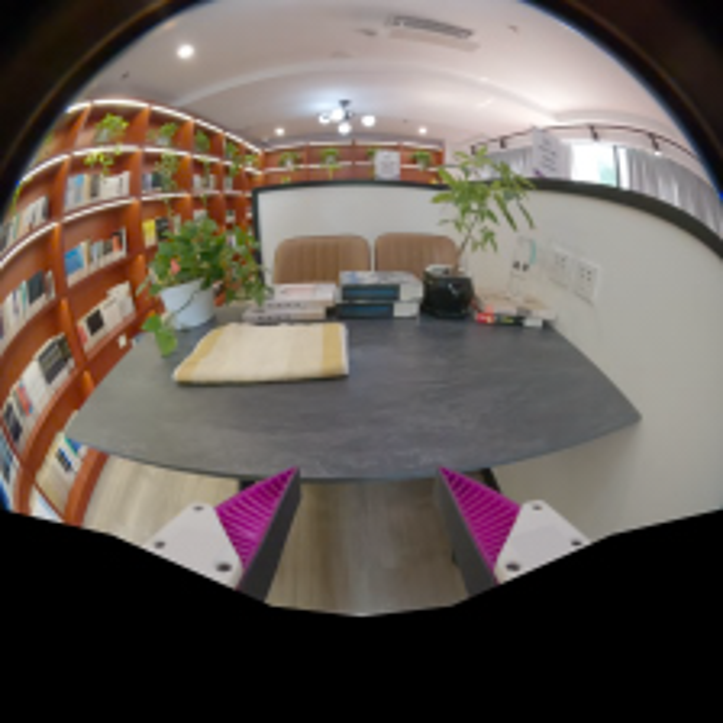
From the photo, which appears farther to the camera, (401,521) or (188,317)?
(401,521)

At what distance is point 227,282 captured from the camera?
2.229 feet

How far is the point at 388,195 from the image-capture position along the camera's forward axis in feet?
4.917

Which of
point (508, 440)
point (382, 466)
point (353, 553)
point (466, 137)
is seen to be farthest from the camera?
point (466, 137)

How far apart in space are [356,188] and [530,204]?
3.630ft

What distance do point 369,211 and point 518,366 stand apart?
1401 mm

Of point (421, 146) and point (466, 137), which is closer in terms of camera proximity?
point (466, 137)

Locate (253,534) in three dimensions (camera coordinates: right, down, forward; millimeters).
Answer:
(-41, 66, 86)

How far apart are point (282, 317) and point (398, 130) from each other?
4468 millimetres

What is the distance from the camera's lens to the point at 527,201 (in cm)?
69.9

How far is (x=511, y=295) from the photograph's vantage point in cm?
75.0

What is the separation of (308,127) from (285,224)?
312.2cm

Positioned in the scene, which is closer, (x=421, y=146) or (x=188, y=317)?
(x=188, y=317)

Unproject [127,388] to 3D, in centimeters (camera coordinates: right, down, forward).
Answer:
(-49.4, 6.0, 43.3)

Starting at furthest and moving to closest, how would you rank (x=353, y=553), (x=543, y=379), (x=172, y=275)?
(x=353, y=553) → (x=172, y=275) → (x=543, y=379)

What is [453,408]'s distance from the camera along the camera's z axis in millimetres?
413

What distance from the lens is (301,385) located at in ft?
1.518

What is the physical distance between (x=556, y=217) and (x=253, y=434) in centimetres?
90.0

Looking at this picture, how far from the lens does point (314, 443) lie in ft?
1.168

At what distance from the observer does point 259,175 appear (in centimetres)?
376.4

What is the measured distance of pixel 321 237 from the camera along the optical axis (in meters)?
1.119

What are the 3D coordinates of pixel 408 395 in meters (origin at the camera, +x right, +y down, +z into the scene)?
(0.073, 0.055, 0.442)

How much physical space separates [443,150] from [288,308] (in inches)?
195.68
